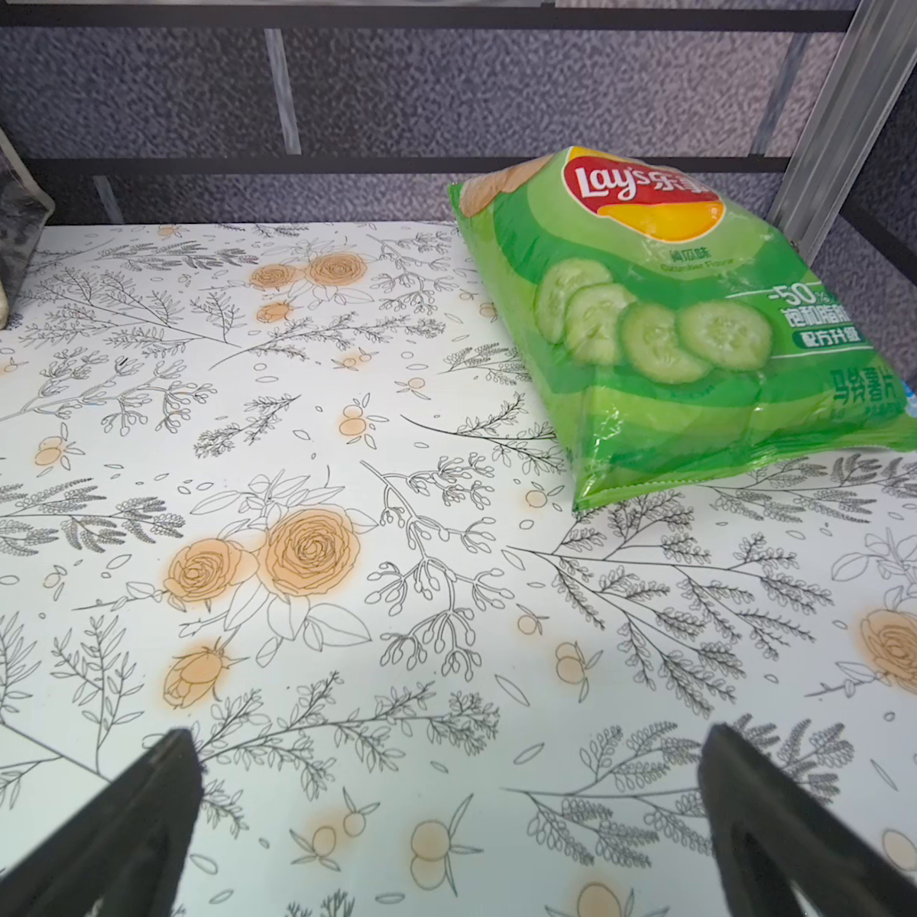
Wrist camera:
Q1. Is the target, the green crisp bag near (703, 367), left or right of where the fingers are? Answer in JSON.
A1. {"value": "right"}

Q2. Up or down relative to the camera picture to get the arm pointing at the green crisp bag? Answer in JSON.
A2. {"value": "up"}

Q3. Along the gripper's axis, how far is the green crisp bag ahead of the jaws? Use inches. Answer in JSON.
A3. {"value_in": 5.2}

